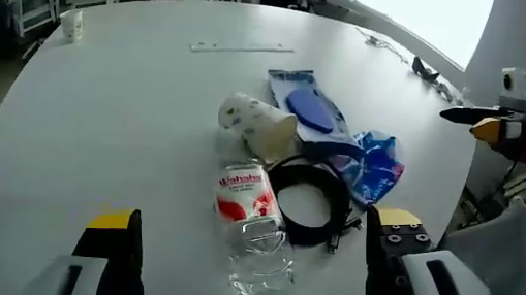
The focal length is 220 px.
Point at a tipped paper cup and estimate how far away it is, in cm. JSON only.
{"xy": [255, 125], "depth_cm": 24.5}
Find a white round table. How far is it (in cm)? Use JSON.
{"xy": [123, 102], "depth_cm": 30.0}
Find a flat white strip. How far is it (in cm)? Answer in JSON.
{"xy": [242, 47], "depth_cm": 53.1}
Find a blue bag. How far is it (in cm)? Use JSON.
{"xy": [373, 164], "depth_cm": 28.4}
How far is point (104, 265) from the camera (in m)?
0.133
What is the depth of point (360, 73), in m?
0.594
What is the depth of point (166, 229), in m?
0.181
